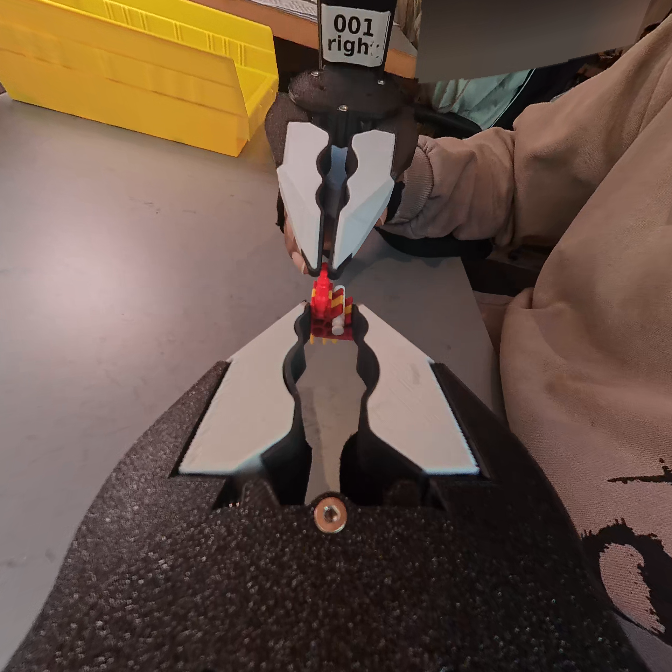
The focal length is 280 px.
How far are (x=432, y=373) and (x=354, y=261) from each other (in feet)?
0.763

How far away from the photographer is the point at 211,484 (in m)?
0.061

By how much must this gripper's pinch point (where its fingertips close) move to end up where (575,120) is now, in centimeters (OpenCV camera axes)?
(22.3, -18.6, 11.0)

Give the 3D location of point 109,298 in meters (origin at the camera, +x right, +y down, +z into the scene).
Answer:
(-0.172, -0.029, 0.213)

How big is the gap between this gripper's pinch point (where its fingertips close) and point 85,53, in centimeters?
41.1

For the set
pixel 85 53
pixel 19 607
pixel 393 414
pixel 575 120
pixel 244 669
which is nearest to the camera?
pixel 244 669

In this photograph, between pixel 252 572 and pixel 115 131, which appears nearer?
pixel 252 572

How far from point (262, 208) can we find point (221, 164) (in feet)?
0.335

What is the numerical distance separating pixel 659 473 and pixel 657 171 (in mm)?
194

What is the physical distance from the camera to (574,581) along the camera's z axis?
4.7 cm

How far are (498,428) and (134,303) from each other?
9.75 inches

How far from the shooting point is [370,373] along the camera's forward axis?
103 millimetres

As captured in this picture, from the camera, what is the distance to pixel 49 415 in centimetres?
16.1

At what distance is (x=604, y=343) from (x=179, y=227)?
14.29 inches

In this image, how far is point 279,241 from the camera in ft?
0.972

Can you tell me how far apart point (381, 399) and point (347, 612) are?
48mm

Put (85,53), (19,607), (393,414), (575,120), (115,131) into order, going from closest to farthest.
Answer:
1. (393,414)
2. (19,607)
3. (575,120)
4. (85,53)
5. (115,131)

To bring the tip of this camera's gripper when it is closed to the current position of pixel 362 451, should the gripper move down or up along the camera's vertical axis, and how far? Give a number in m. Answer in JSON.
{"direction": "down", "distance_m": 0.047}

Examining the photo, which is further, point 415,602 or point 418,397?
point 418,397

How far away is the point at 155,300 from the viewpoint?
0.726ft

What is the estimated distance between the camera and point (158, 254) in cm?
25.0

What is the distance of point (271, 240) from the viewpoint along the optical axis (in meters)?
0.295

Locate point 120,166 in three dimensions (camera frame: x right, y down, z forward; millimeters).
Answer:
(-239, -188, 313)

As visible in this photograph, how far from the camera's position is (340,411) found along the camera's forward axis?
20.1 centimetres

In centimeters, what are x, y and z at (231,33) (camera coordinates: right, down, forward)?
(-15.6, -45.0, 41.9)

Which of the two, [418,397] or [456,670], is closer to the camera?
[456,670]

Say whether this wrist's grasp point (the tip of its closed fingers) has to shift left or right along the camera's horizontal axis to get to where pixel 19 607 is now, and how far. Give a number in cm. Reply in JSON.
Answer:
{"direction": "left", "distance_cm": 13.3}
